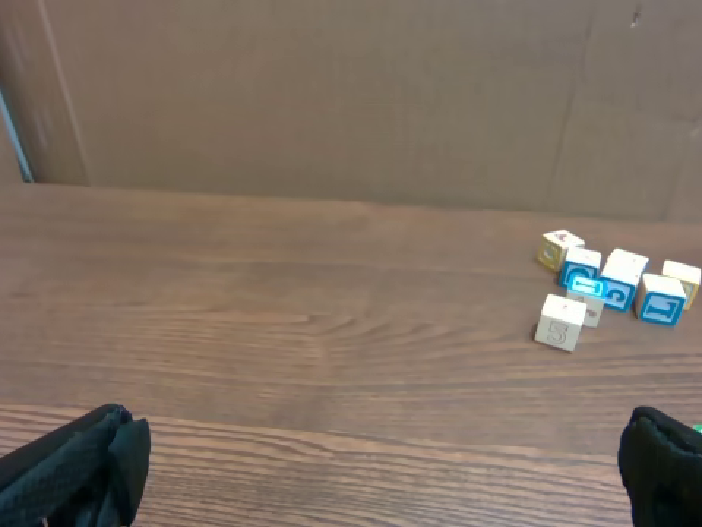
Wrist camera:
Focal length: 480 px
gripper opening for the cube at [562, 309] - 29 millimetres
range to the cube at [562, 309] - 361 millimetres
